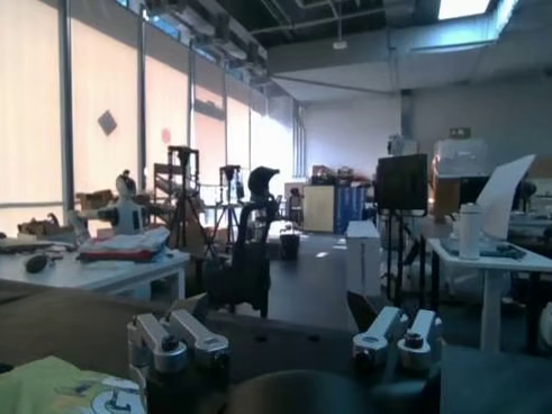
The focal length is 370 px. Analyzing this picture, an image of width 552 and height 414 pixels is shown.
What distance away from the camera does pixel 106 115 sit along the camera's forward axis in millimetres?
4748

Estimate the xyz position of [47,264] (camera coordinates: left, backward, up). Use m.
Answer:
(0.784, -1.227, -0.198)

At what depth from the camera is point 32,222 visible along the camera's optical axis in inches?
140.45

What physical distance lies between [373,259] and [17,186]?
3899mm

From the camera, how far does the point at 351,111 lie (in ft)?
25.907

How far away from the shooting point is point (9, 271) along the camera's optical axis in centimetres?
113.7

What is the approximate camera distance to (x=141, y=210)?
3295 mm

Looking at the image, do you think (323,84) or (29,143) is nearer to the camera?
(29,143)

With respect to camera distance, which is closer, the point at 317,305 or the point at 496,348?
the point at 496,348

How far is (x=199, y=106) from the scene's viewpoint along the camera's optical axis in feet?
21.949

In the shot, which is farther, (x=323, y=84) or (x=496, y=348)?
(x=323, y=84)

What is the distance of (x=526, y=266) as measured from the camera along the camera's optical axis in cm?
125.0

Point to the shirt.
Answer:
[25, 388]

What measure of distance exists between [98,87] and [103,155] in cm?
85.9

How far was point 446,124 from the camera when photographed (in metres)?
7.539

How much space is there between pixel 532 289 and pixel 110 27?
206.42 inches

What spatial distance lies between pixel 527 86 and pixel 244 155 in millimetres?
5600

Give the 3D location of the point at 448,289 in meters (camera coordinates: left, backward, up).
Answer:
(-1.665, -3.628, -0.802)
